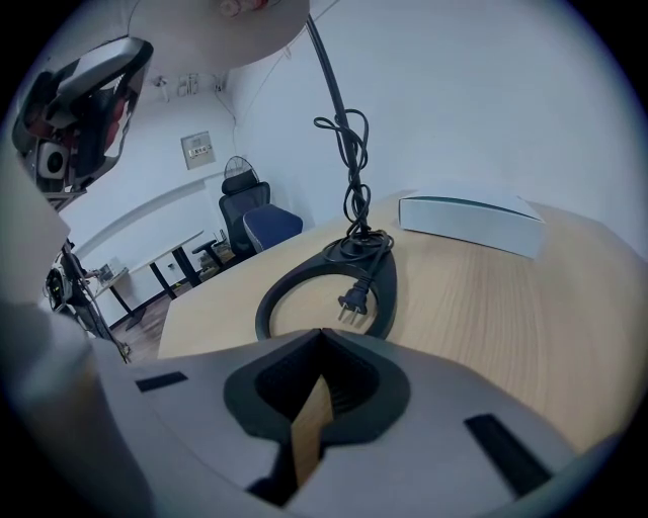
[INFO] estimated depth of the black two-pin plug at column 348, row 299 (m): 0.14
[INFO] the black two-pin plug at column 348, row 299–the spot at pixel column 292, row 262 distance (m): 0.16
[INFO] greater camera distance (the spot at pixel column 228, row 192, the spot at pixel column 193, row 177): spot at pixel column 193, row 177
[INFO] the spot at pixel column 467, row 279 depth value (m): 0.14
